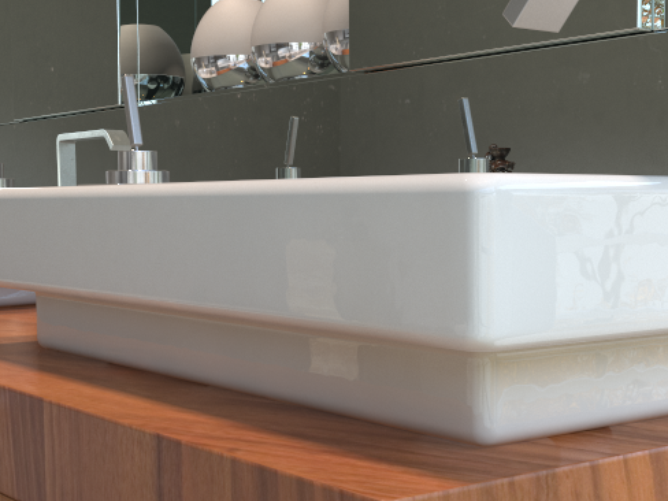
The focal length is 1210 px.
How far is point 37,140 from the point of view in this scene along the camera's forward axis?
2.03m

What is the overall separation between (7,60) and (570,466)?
171 cm

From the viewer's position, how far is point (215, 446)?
2.21ft

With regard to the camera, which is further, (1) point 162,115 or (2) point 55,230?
(1) point 162,115

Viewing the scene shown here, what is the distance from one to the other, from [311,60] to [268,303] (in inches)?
32.3

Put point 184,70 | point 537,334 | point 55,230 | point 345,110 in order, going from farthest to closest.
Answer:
1. point 184,70
2. point 345,110
3. point 55,230
4. point 537,334

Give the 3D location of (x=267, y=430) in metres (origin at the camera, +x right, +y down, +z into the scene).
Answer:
(-0.04, 0.11, 0.72)

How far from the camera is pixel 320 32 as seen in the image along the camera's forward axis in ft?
4.91

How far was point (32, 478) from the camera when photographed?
0.87 m

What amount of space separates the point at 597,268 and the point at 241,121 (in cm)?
94

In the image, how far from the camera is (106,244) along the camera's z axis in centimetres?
90

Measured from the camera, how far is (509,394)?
2.15 feet

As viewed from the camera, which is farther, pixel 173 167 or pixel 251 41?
pixel 173 167

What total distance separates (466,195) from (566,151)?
0.51 meters

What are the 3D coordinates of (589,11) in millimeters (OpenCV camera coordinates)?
(216, -202, 1023)

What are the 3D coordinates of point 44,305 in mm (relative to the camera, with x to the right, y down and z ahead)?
(-264, 51, 1121)

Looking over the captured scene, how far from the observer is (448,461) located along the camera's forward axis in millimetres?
626

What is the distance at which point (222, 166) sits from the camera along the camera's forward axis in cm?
155

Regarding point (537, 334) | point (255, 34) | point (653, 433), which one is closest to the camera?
point (537, 334)

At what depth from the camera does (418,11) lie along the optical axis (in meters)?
1.20

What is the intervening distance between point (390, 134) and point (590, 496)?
27.6 inches

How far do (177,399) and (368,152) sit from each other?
530 millimetres

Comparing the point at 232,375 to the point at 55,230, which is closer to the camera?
the point at 232,375
